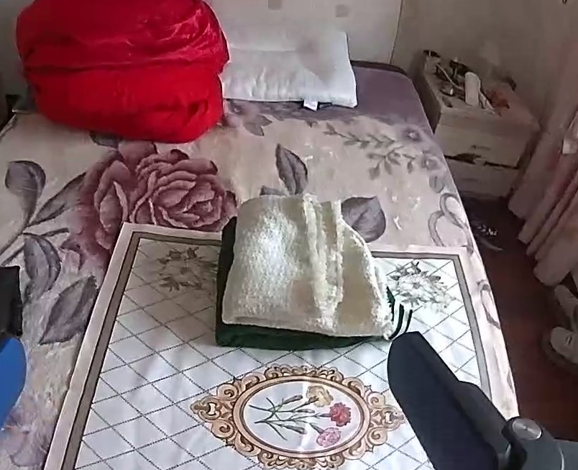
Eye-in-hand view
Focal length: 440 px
### In three-dimensional space, how far apart are the dark green garment at [272, 337] and the spot at [557, 273] (centimetres)? Tell me briefly.
Around 144.7 centimetres.

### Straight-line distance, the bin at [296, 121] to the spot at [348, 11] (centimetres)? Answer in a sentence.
I can't find the bin in this picture.

### Give a pixel on the folded cream fleece, and its distance along the optical axis in centimetres.
[309, 270], 84.5 centimetres

